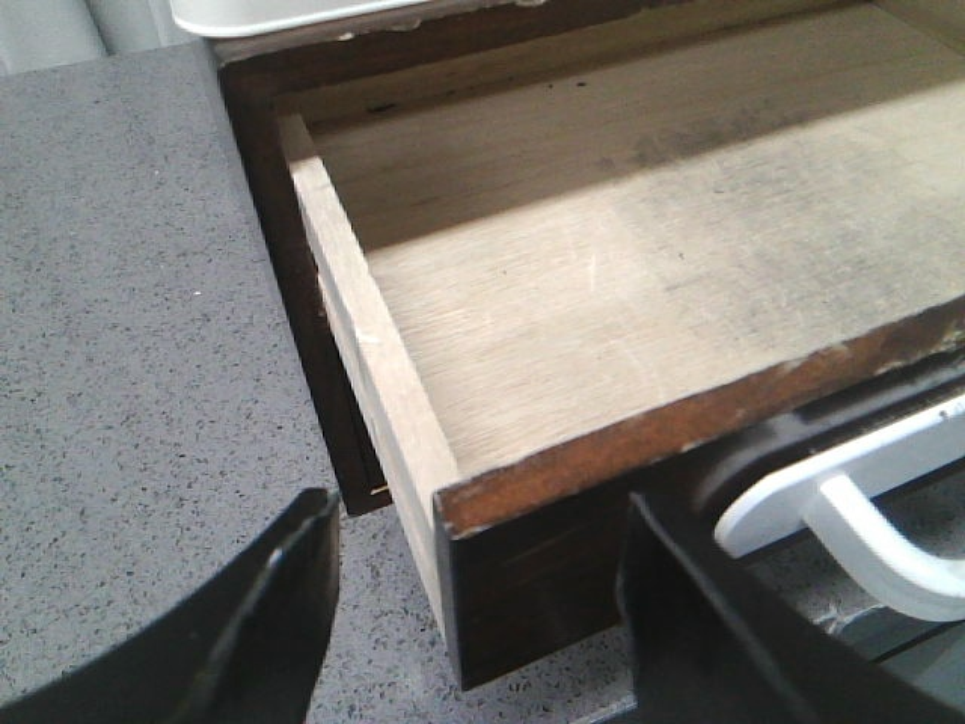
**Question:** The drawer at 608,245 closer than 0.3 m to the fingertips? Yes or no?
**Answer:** yes

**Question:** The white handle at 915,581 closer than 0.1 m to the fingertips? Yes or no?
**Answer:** yes

